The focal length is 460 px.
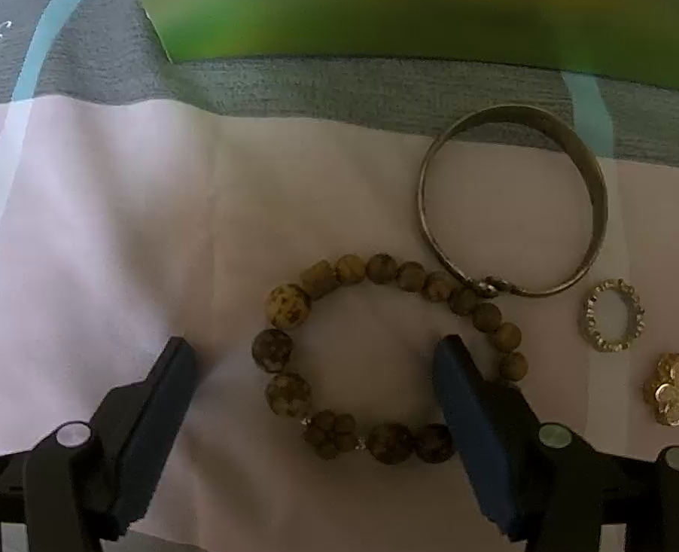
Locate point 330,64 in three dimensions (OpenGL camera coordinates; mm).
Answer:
(-2, 68, -138)

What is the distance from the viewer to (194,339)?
12.0 centimetres

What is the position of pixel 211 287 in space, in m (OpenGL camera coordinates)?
(-0.035, -0.003, -0.123)

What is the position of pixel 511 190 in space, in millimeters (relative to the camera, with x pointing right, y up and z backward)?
(52, 25, -131)

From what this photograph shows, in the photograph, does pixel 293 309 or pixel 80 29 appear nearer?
pixel 293 309

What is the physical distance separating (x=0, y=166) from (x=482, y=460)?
0.17 meters

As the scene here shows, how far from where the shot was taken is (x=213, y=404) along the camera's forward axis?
0.12 metres

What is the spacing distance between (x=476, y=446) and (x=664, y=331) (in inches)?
3.40

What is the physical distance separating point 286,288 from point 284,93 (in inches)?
2.47

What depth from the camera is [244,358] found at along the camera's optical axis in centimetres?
12.0

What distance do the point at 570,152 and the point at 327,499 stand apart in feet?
0.41

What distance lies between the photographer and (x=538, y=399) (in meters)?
0.12

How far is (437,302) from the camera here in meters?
0.12

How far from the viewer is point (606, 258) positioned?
0.416 ft

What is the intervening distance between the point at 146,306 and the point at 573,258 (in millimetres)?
125

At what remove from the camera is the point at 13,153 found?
131mm

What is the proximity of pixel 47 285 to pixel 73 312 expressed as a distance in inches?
0.54

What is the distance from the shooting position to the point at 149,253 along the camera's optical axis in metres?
0.12

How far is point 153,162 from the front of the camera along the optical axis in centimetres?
13.0

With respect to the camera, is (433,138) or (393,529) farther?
(433,138)
